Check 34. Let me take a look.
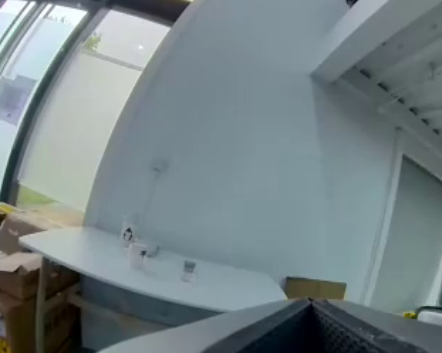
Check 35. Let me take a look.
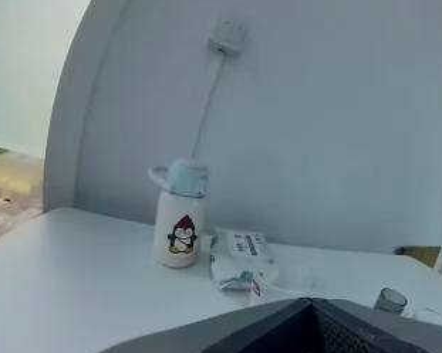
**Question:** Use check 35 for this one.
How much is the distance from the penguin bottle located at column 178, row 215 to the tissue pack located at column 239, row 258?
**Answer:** Close to 12 cm.

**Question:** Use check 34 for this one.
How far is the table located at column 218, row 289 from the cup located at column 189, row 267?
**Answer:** Straight line: 18 cm.

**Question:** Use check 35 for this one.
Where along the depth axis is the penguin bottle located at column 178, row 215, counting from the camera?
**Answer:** 36 cm from the camera.

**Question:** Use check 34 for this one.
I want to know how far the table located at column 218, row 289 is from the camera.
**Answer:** 86 cm or so.

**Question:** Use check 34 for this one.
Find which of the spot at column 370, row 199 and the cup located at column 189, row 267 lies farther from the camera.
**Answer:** The farther one is the spot at column 370, row 199.

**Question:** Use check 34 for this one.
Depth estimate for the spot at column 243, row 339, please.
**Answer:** It's roughly 7 cm from the lens.

